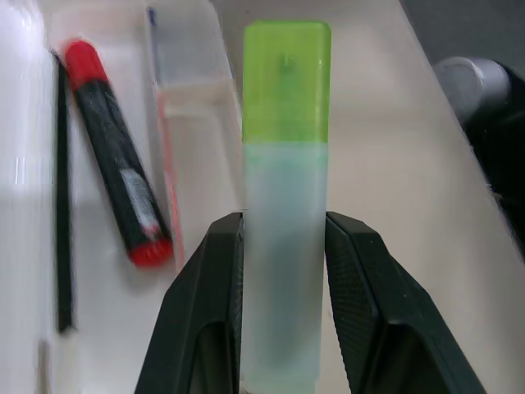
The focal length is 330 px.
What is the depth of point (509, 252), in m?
0.173
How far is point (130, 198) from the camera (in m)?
0.145
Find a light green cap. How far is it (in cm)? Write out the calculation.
Location: (287, 52)
Endpoints: (285, 141), (287, 21)
Size in pixels = √((287 - 285)² + (141 - 21)²) = 120 px
Physical size ≈ 3.4 cm
Distance from the camera = focal length · physical size / size in pixels = 330 · 3.4 / 120 = 9.3 cm
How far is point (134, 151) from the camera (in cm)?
15.7
